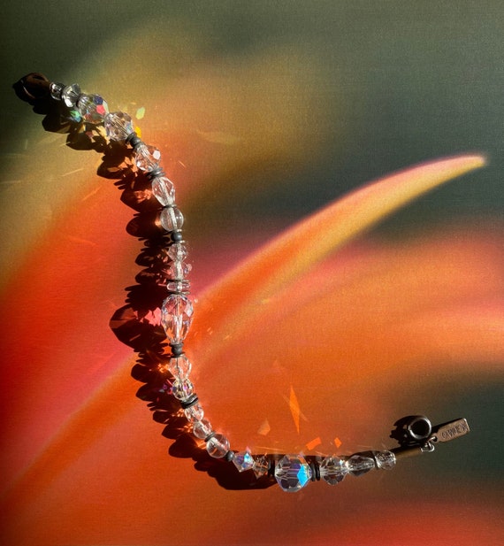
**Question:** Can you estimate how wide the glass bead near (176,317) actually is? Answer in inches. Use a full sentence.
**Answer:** To grasp the glass bead near (176,317), the gripper must open about 0.4 in.

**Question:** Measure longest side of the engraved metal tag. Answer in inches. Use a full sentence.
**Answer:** At full length, the engraved metal tag measures close to 0.4 in.

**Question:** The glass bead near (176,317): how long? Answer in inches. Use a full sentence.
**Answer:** The real-world length of the glass bead near (176,317) comes to approximately 0.6 in.

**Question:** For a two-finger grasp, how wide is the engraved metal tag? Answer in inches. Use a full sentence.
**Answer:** The breadth of the engraved metal tag is about 0.2 in.

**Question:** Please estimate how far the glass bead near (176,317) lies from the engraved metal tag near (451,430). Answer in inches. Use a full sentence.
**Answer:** Between the glass bead near (176,317) and the engraved metal tag near (451,430), the distance is 3.4 in.

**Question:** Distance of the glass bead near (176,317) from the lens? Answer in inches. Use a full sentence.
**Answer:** The glass bead near (176,317) has a depth from the camera of 7.1 in.

